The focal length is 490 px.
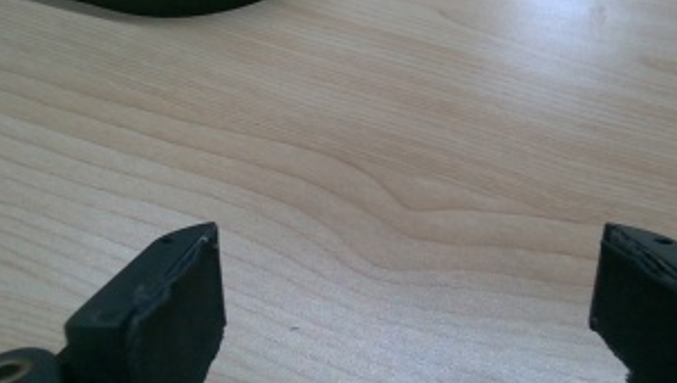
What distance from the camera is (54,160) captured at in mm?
192

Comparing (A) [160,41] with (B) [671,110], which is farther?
(A) [160,41]

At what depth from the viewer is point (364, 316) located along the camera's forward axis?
0.487 ft

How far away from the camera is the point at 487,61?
210mm

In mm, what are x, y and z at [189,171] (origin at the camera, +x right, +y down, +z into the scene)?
(-55, -7, 185)

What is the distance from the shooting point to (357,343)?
144 millimetres

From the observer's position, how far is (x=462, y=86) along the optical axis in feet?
0.67

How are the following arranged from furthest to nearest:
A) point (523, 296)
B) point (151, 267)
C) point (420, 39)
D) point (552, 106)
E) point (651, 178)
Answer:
point (420, 39) → point (552, 106) → point (651, 178) → point (523, 296) → point (151, 267)

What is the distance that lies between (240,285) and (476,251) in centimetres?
7.8

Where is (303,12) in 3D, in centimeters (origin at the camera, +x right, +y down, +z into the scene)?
(-1.6, -8.4, 23.5)

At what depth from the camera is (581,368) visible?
13.5 centimetres

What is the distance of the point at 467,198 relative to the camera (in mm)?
171

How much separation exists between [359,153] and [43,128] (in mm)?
127

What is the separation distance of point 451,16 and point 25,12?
0.20 m

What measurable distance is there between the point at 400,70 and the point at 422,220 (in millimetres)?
75

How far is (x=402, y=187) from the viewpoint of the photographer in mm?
175

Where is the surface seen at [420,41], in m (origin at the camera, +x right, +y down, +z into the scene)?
(0.037, -0.067, 0.220)

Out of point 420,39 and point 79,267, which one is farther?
point 420,39

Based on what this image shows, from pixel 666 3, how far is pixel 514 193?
140 millimetres

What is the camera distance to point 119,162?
190 mm

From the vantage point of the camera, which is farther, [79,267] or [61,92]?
[61,92]

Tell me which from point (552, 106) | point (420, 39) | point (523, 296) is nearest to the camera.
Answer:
point (523, 296)

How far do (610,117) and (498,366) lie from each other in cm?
11.3
